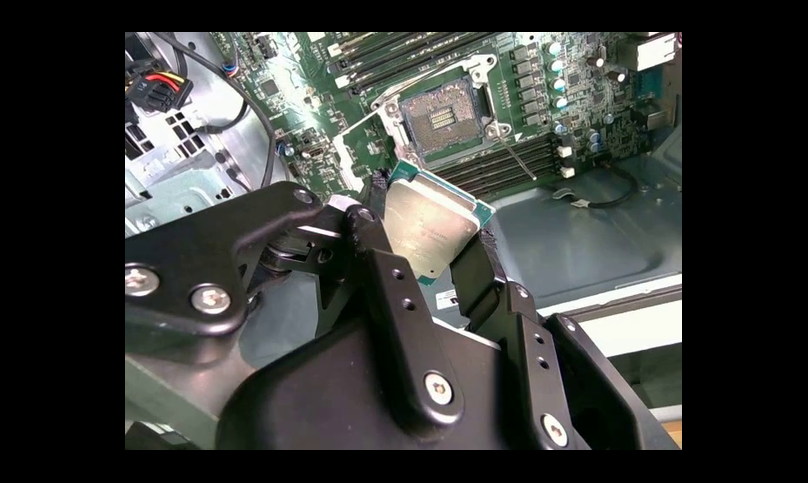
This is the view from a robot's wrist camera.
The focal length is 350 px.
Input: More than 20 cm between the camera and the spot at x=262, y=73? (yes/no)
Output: Yes.
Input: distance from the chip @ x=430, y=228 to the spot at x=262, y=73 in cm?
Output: 21.1 cm.
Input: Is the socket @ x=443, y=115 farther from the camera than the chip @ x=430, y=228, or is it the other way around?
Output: The socket.
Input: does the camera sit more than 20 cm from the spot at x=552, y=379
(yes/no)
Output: No.
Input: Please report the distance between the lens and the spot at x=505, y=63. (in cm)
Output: 26.1 cm.
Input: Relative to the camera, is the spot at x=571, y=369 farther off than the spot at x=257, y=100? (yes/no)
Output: No.
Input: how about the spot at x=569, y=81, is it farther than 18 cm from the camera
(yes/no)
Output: Yes.
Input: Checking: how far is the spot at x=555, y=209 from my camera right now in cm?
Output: 29.3 cm.
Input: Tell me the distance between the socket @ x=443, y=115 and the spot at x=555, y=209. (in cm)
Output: 12.4 cm.
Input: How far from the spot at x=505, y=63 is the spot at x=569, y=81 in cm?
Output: 5.3 cm.
